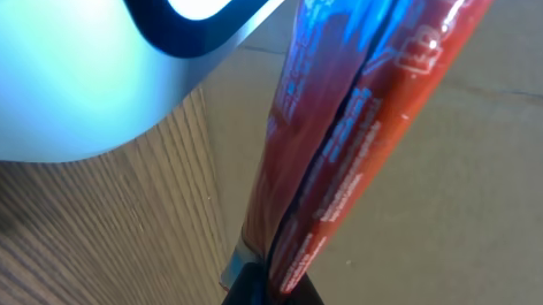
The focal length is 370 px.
Depth check: which is nearer the camera, the surface at (x=472, y=184) or the surface at (x=348, y=291)? Use a full sentence. Between the surface at (x=348, y=291) and the surface at (x=472, y=184), the nearer to the camera turns out to be the surface at (x=472, y=184).
Camera-to-surface at (x=285, y=272) range? Give it in cm. Roughly is fine. Use a full sentence. The estimated depth of the surface at (x=285, y=272) from the camera is 7 centimetres.
The surface at (x=524, y=210) or the surface at (x=132, y=236): which one is farther away from the camera? Use a full sentence. As for the surface at (x=524, y=210) and the surface at (x=132, y=236), the farther away is the surface at (x=524, y=210).
Checking: how far is the surface at (x=524, y=210) from the surface at (x=89, y=296)? Give it in cm. Roughly is fine. Use a full sentence. A string stretched from the surface at (x=524, y=210) to the surface at (x=89, y=296) would measure 25 centimetres.
In this picture, how far from the camera is the surface at (x=199, y=268)? Give it in cm. Roughly is fine. Use a full sentence. The range from the camera to the surface at (x=199, y=268) is 28 centimetres.
Under 10 centimetres from the camera, the surface at (x=89, y=296)? True or false? false
